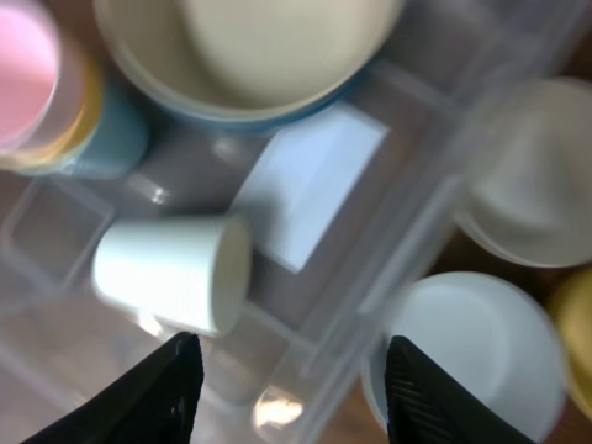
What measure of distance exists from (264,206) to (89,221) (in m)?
0.140

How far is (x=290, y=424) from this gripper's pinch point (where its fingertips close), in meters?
0.233

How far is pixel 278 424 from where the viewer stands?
297 mm

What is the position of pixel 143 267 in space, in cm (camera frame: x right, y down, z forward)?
(-8.9, 2.6, 23.2)

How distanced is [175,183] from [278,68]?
0.116m

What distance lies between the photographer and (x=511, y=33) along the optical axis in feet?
0.997

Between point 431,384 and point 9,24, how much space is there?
0.236 meters

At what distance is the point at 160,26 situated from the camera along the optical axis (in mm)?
252

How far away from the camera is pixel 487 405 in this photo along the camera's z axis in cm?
28.9

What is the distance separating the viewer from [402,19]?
307 mm

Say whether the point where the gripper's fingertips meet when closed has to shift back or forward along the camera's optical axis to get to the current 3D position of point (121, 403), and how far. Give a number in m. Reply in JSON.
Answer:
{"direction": "back", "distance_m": 0.028}

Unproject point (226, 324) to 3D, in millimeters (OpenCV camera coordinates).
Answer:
(-43, 64, 249)

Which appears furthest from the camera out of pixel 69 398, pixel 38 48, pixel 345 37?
pixel 69 398

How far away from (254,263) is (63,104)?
16.4cm

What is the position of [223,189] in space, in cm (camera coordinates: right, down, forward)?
(-5.6, -2.5, 30.7)

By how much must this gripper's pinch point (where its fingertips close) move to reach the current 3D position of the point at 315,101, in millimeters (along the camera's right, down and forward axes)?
(13, -102, 128)

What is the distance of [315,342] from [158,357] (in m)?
0.226

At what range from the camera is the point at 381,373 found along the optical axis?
0.295m

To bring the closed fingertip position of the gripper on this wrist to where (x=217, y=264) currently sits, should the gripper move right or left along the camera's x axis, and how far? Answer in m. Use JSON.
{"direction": "left", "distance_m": 0.043}

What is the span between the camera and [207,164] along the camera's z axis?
30.9 cm

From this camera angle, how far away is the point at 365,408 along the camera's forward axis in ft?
0.964

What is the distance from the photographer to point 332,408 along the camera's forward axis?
0.295 metres

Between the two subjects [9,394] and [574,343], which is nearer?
[574,343]

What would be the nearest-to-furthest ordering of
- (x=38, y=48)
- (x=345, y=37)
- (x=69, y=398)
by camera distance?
(x=38, y=48)
(x=345, y=37)
(x=69, y=398)

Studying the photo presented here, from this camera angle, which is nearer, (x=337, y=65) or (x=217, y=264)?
(x=217, y=264)

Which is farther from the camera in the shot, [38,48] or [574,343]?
[574,343]

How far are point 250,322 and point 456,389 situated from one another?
0.245 meters
